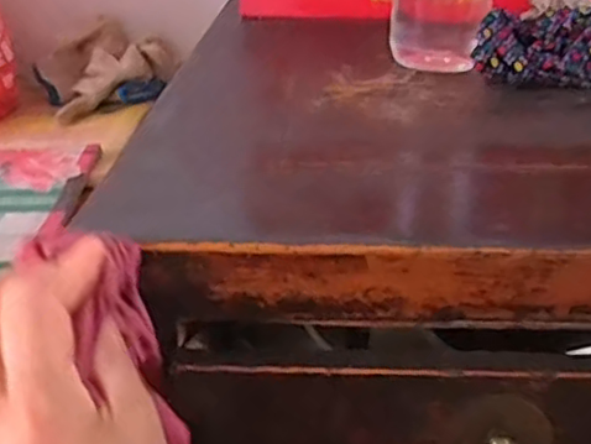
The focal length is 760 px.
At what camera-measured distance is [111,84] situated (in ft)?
2.880

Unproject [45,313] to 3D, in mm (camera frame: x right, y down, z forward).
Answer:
(-85, 30, 263)

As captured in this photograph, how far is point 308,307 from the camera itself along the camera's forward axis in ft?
1.078

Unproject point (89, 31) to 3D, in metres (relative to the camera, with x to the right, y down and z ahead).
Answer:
(-0.247, -0.231, 0.913)

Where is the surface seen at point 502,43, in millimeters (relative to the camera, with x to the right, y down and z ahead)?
(141, -122, 507)

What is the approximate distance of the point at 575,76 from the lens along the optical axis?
50.1 cm

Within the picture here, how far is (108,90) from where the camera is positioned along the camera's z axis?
34.64 inches

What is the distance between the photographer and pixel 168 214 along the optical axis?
45.0cm

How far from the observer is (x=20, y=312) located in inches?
10.20

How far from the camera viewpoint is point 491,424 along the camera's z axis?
0.316m

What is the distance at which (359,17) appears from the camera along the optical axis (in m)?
0.674

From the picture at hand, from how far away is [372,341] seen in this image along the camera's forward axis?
1.113 ft
